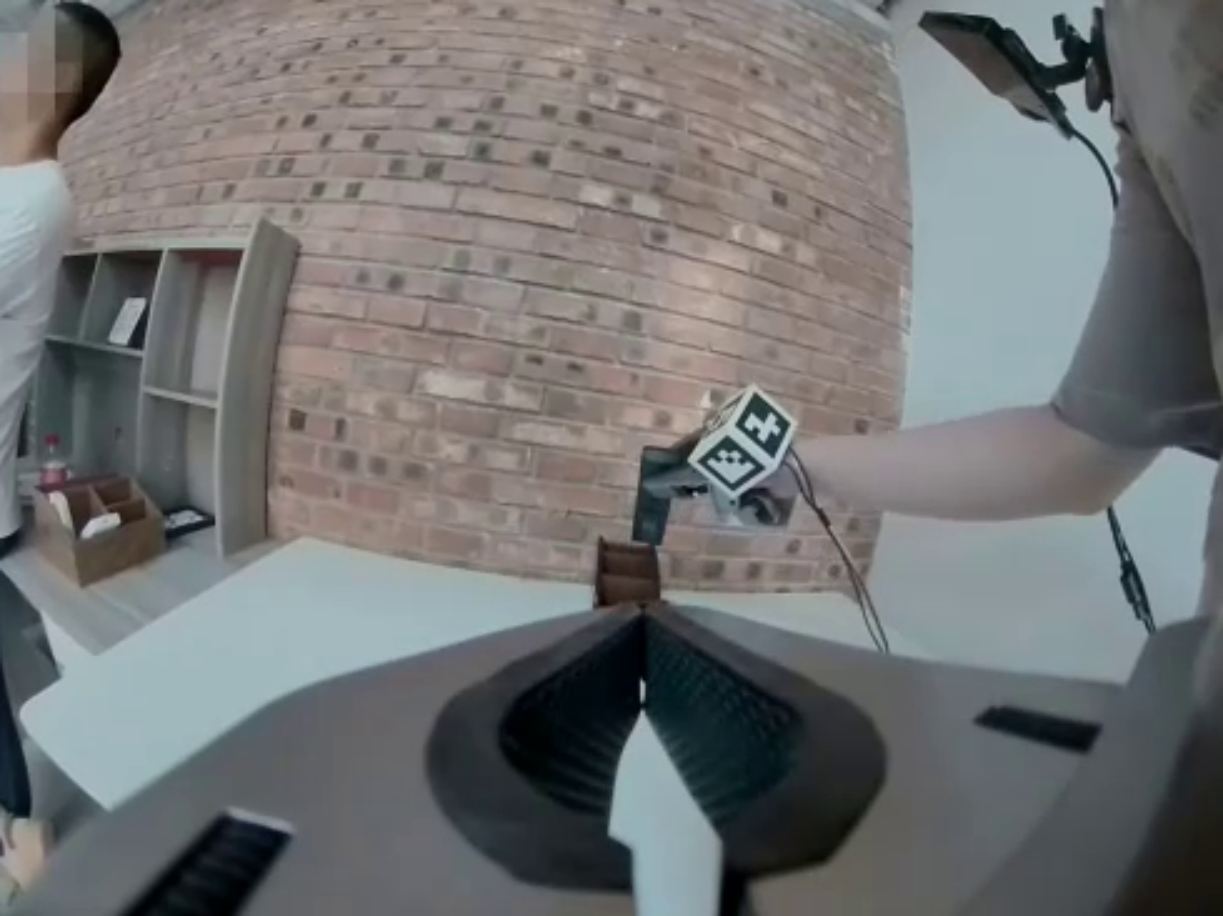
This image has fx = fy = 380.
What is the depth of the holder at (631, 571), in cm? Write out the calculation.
Physical size ≈ 10.4 cm
Opposite edges: (596, 573), (659, 573)
Size in the image = 659 − 596 = 63 px
Distance = focal length × physical size / size in the image = 380 × 10.4 / 63 = 62.7 cm
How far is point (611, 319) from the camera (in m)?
0.697
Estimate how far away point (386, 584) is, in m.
0.551
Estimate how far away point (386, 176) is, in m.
0.602
